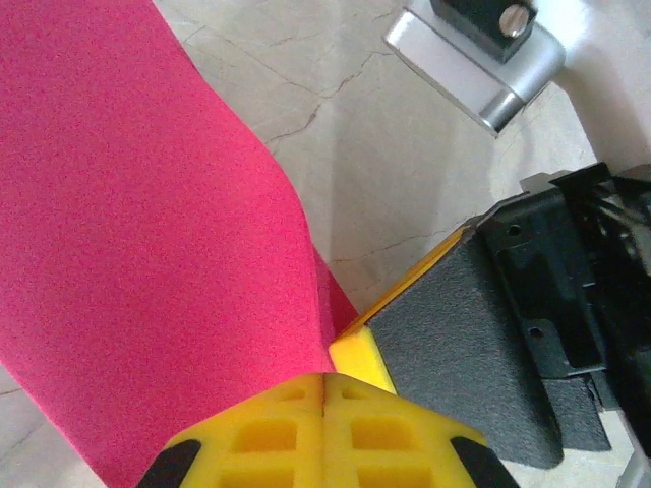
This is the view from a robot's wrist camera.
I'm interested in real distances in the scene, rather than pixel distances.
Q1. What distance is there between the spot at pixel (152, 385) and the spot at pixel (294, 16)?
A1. 14.5 centimeters

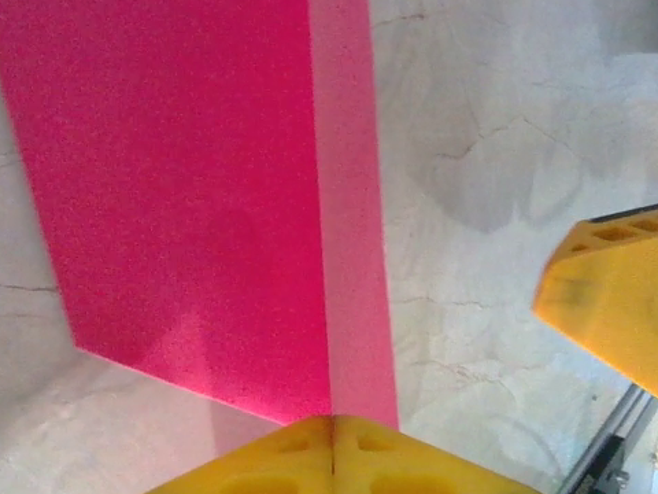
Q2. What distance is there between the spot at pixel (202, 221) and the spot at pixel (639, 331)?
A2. 12.6 centimeters

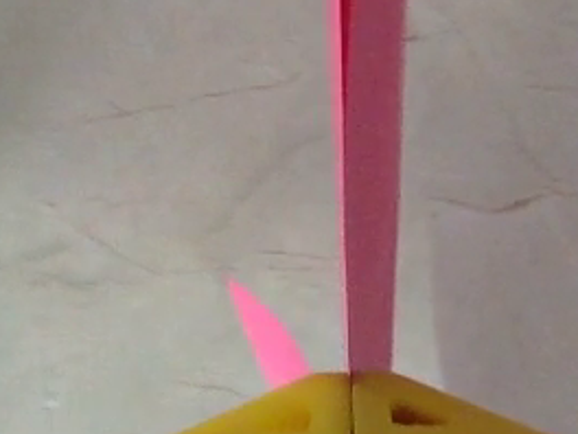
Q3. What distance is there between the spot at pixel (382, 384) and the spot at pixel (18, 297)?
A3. 22.6 centimeters

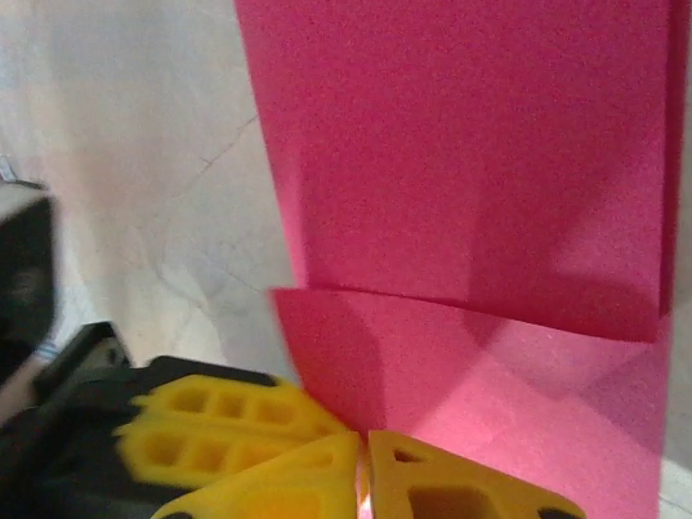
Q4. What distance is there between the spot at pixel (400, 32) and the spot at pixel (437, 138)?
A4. 2.1 centimeters

